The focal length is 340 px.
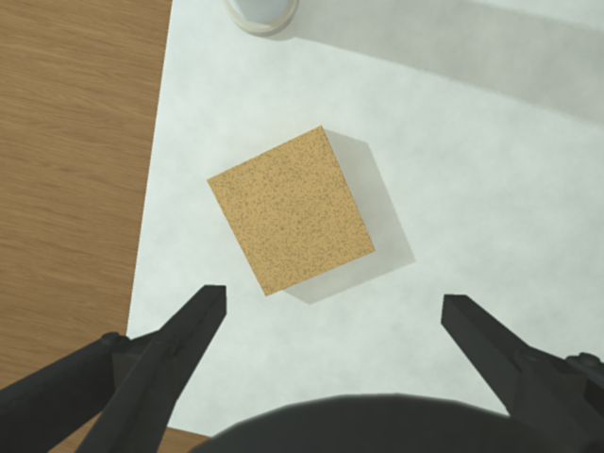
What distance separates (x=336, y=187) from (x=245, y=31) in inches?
8.57

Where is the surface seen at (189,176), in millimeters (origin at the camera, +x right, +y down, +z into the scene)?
(-151, -68, 461)

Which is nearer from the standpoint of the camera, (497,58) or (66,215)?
(497,58)

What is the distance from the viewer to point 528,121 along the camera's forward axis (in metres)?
0.429

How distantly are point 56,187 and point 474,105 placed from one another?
120.5 cm

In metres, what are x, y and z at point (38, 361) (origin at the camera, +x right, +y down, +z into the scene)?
(-0.951, 0.488, 1.238)

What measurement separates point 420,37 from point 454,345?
1.369ft

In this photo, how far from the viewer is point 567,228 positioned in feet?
1.495

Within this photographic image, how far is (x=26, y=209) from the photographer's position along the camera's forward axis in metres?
1.118

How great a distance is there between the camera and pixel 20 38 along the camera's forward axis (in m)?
1.007

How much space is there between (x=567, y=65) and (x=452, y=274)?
290mm

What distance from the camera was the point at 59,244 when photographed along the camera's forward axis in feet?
3.739

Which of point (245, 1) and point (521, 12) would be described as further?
point (521, 12)

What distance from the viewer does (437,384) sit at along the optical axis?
0.512 m

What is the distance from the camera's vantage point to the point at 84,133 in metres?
1.059

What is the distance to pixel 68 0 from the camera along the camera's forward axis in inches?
38.61
